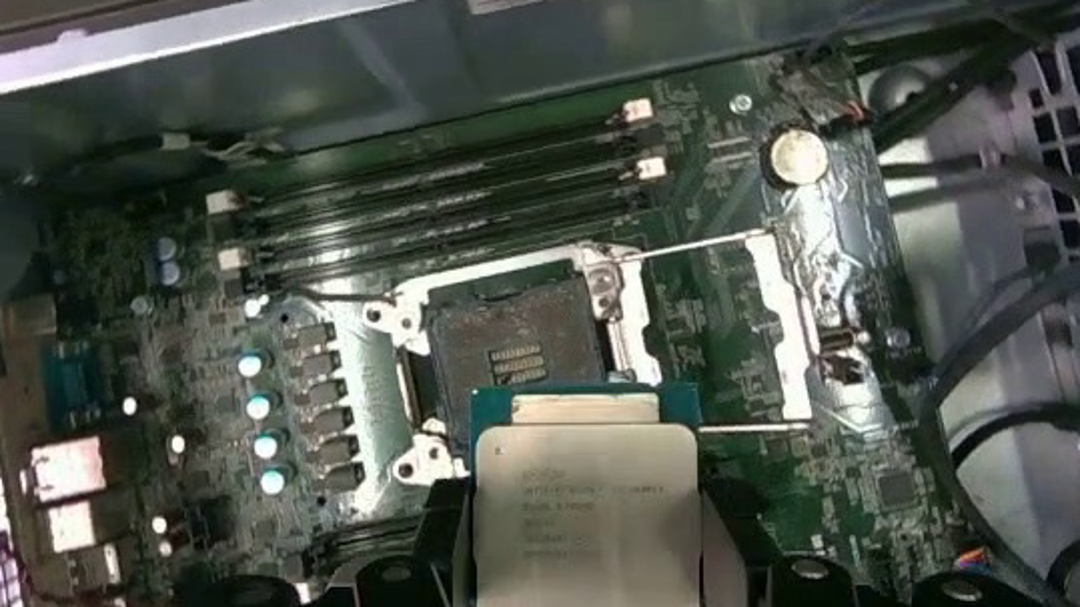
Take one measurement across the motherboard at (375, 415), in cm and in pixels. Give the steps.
True span ≈ 30.1 cm
Edges: (35, 483), (911, 310)
Span in the image = sqrt((911 - 35)^2 + (483 - 310)^2) = 893 px
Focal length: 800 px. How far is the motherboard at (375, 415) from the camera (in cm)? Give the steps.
Depth = focal length * true span / span in the image = 800 * 30.1 / 893 = 27.0 cm
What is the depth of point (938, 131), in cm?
30.5
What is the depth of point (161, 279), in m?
0.285
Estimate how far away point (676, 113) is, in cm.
29.0
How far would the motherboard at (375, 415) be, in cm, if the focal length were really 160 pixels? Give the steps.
Depth = focal length * true span / span in the image = 160 * 30.1 / 893 = 5.4 cm
